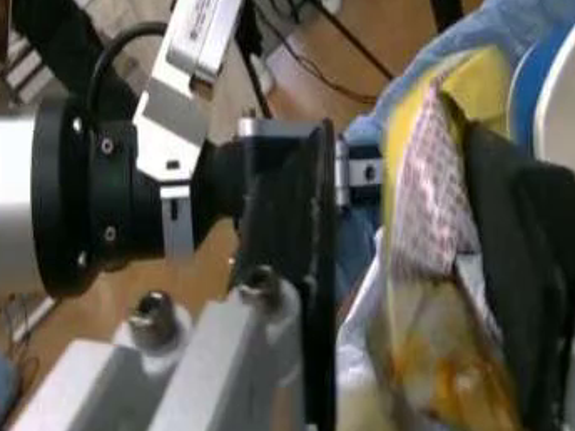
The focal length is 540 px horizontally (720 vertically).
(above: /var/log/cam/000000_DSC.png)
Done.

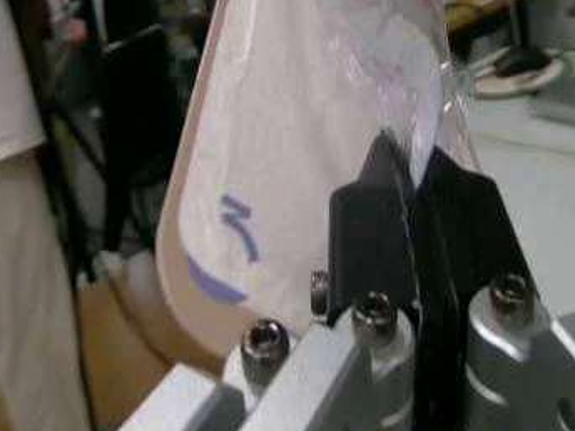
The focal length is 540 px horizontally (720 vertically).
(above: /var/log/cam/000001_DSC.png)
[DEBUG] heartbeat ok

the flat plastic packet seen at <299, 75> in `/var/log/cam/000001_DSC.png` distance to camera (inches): 6
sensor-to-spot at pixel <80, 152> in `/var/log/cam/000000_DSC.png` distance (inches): 11
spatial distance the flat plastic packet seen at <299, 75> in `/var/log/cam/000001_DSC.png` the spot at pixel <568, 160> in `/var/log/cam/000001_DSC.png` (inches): 25
